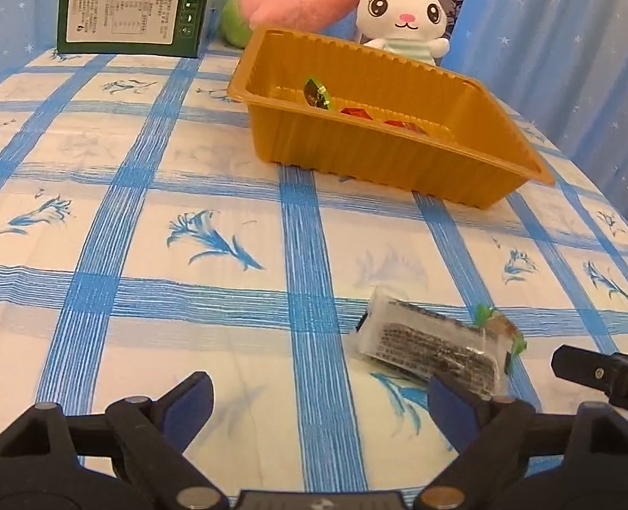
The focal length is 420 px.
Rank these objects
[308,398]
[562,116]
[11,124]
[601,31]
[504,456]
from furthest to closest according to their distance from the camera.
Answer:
[562,116]
[601,31]
[11,124]
[308,398]
[504,456]

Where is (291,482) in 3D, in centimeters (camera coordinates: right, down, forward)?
(-1.0, 9.5, 15.5)

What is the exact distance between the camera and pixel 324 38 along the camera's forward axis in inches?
16.63

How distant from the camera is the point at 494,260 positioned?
312 millimetres

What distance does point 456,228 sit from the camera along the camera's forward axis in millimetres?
331

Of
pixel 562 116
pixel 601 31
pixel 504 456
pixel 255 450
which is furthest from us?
pixel 562 116

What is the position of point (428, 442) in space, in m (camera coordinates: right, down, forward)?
(0.056, 0.091, 0.183)

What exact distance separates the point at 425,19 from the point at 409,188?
0.295 m

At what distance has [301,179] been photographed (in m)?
0.328

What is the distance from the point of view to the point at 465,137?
448 mm

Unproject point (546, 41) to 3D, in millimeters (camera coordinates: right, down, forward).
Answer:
(494, -468, 709)

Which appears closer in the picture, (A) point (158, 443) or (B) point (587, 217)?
(A) point (158, 443)

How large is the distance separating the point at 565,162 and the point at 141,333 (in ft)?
2.044

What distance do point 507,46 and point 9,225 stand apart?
0.928m

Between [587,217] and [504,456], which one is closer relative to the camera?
[504,456]

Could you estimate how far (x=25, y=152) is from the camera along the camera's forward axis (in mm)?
277

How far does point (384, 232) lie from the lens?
0.302 metres

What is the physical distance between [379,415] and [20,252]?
22.5 cm

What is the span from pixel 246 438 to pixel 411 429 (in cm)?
8.0

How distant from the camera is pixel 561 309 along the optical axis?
287 millimetres

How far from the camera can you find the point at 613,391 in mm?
150

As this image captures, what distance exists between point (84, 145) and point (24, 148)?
2.24 inches

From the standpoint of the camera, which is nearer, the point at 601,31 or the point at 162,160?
the point at 162,160
